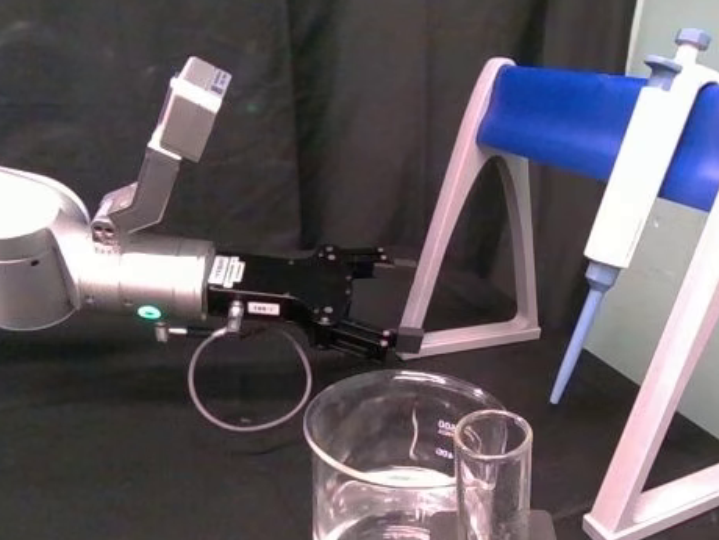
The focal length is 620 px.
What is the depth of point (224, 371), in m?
0.543
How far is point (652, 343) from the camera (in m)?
0.967
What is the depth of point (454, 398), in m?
0.323
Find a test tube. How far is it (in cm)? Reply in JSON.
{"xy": [493, 446], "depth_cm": 13.3}
